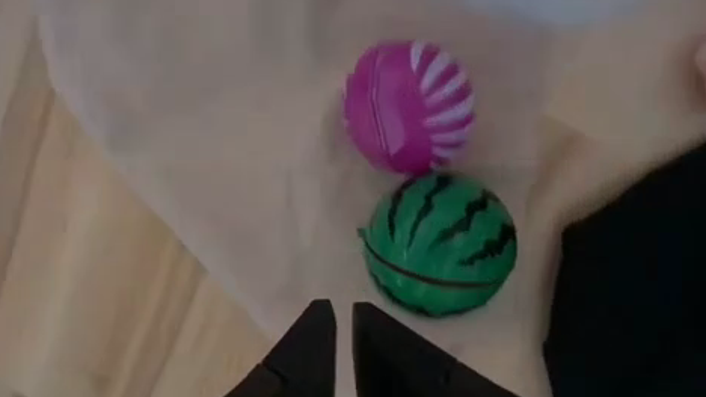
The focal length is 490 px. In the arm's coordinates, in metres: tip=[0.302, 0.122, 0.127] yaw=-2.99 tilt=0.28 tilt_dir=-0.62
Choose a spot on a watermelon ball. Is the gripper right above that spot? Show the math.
Watermelon ball: at (438, 237)
Where the gripper would land: (372, 253)
Error right in the image ≈ 0.026 m
Error up in the image ≈ 0.008 m
Image right, in the arm's axes = (cos(yaw), sin(yaw)) = (cos(-2.99), sin(-2.99)) = (-0.989, -0.151)
Image up, in the arm's axes = (-sin(yaw), cos(yaw)) = (0.151, -0.989)
Move = error right * image right + error up * image up = 0.026 * (-0.989, -0.151) + 0.008 * (0.151, -0.989) = (-0.025, -0.012) m
New position = tip + move = (0.302, 0.122) + (-0.025, -0.012) = (0.277, 0.110) m
Distance to move = sqrt((-0.025)^2 + (-0.012)^2) = 0.028 m
Lined up (within 0.02 m)? 0.028 >= 0.02, so no
